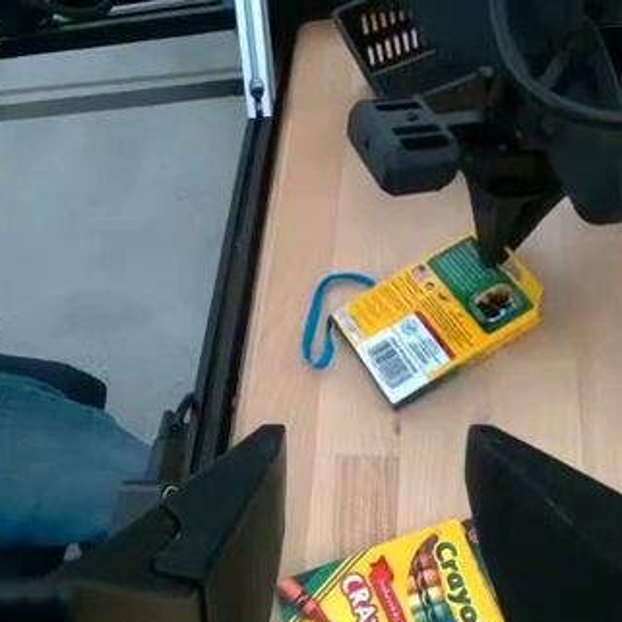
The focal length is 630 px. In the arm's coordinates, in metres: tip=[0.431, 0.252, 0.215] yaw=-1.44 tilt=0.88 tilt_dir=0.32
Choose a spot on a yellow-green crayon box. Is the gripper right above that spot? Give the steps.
Yellow-green crayon box: pixel (450, 309)
Where the gripper would land: (448, 601)
Error right in the image ≈ 0.015 m
Error up in the image ≈ 0.155 m
Image right, in the arm's axes = (cos(yaw), sin(yaw)) = (cos(-1.44), sin(-1.44)) = (0.130, -0.991)
Image up, in the arm's axes = (-sin(yaw), cos(yaw)) = (0.991, 0.130)
Move = error right × image right + error up × image up = 0.015 × (0.130, -0.991) + 0.155 × (0.991, 0.130) = (0.156, 0.005) m
New position = tip + move = (0.431, 0.252) + (0.156, 0.005) = (0.587, 0.257) m
Length of the move = √(0.156² + 0.005²) = 0.156 m
Lined up (within 0.02 m)? 0.156 ≥ 0.02, so no
